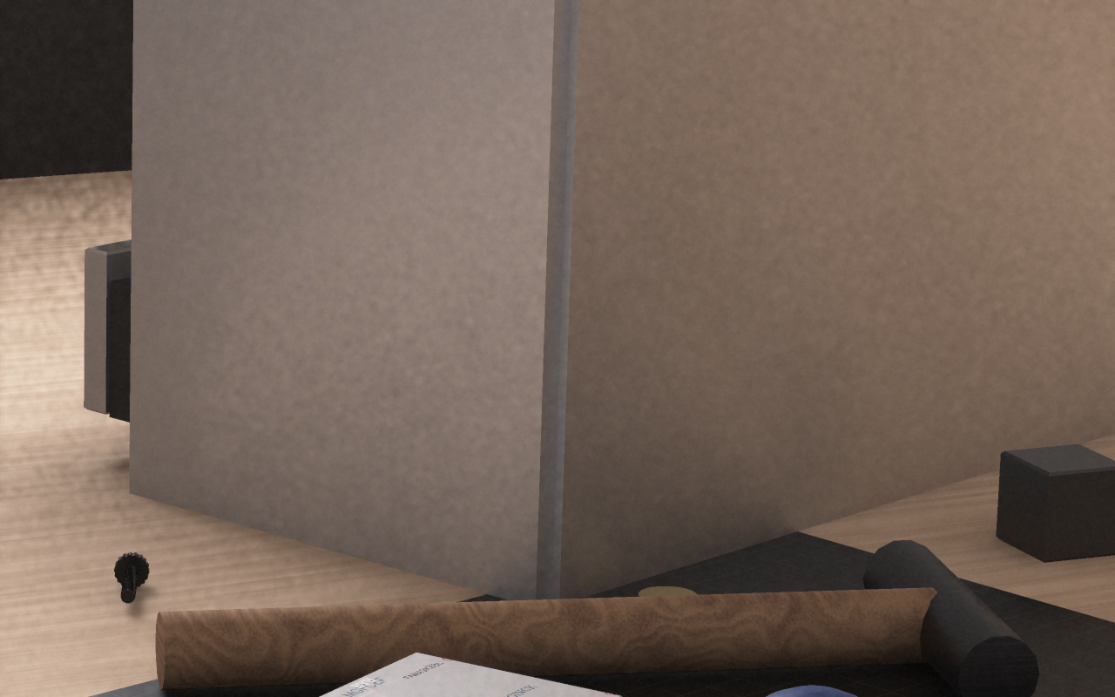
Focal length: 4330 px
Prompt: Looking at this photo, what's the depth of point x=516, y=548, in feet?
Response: 4.8 feet.

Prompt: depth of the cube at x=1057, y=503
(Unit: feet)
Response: 5.1 feet.

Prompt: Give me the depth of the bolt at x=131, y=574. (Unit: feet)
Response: 4.8 feet.

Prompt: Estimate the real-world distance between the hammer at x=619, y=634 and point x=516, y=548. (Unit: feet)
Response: 0.3 feet.

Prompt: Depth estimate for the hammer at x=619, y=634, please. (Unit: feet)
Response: 4.6 feet.

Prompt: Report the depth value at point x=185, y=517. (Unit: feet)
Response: 5.2 feet.

